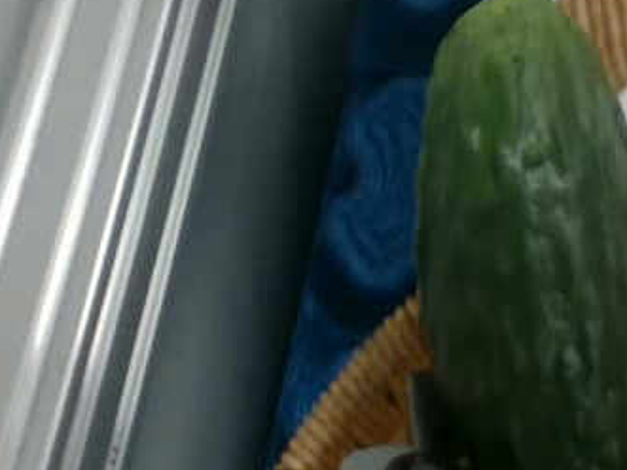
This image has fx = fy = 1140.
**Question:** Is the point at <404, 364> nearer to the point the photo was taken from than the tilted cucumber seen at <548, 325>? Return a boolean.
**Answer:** False

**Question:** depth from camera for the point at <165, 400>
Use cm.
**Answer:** 54.1 centimetres

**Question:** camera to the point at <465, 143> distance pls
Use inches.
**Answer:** 5.7 inches

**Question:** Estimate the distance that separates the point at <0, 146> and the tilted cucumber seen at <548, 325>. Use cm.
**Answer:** 34.4 centimetres

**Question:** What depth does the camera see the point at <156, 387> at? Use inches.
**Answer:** 21.2 inches

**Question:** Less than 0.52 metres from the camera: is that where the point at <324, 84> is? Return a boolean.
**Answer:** False

